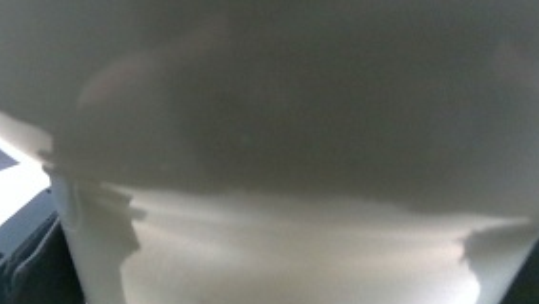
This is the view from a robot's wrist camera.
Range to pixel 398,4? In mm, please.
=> Around 43 millimeters
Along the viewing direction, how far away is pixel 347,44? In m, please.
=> Around 0.044 meters
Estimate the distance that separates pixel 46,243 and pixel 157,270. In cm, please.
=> Around 2.3 centimeters
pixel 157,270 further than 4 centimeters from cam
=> Yes
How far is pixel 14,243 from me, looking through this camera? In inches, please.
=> Around 2.6 inches
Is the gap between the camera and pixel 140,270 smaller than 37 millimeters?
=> No
